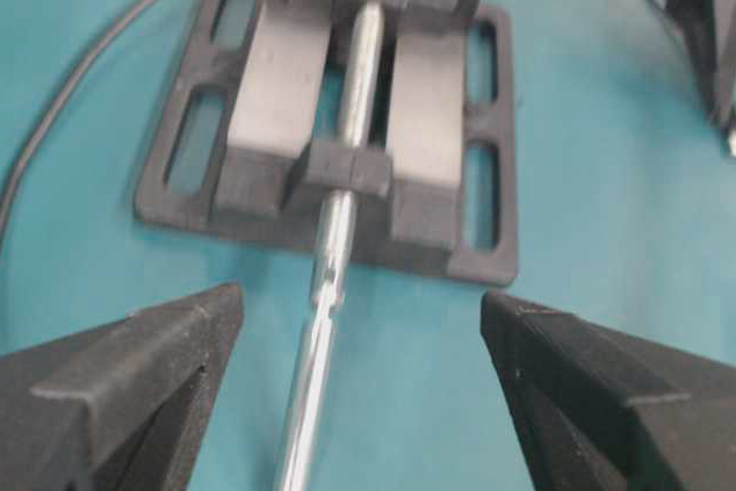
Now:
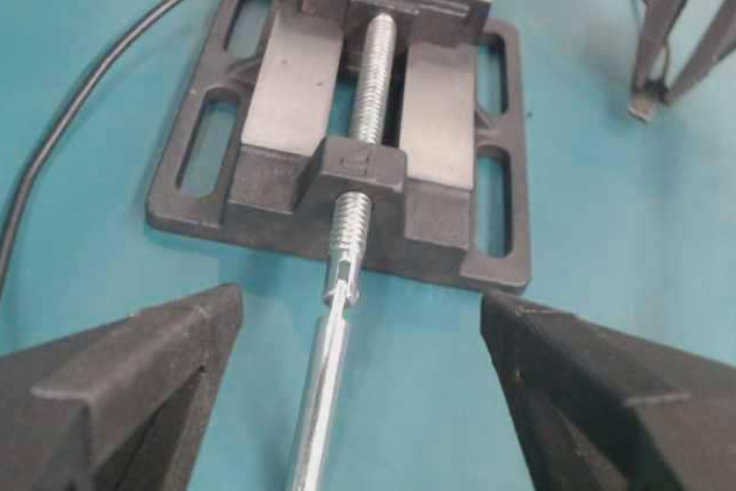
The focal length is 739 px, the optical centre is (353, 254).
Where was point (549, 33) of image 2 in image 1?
[540, 18]
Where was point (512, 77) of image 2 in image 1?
[502, 65]
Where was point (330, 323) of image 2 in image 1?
[316, 324]
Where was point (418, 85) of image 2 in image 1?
[406, 78]
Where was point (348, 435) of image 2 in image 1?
[336, 433]
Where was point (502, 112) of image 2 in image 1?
[492, 101]
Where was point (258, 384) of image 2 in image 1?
[246, 383]
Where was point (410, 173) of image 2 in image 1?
[396, 172]
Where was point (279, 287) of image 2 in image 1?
[267, 284]
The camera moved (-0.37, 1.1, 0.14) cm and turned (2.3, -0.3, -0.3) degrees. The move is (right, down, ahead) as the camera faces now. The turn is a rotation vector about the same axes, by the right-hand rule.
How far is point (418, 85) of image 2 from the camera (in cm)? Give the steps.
In image 1: (406, 78)
Lens distortion: small
With the camera's turn undone = (406, 78) rotated by (-2.3, 0.3, 0.3) degrees = (410, 109)
Shift in y = 109 − 85 = 24 px
Pixels from centre = 109 − 254 = -145 px
Depth = (focal length × move down − pixels from centre × move ahead) ÷ shift = (739 × 1.1 − (-145) × 0.14) ÷ 24 = (812.9 − (-20.3)) ÷ 24 = 833.2 ÷ 24 = 34.7 cm
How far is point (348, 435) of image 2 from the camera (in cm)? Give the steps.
In image 1: (336, 433)
Lens distortion: small
With the camera's turn undone = (336, 433) rotated by (-2.3, 0.3, 0.3) degrees = (339, 465)
Shift in y = 465 − 435 = 30 px
Pixels from centre = 465 − 254 = 211 px
Depth = (focal length × move down − pixels from centre × move ahead) ÷ shift = (739 × 1.1 − 211 × 0.14) ÷ 30 = (812.9 − 29.54) ÷ 30 = 783.36 ÷ 30 = 26.1 cm
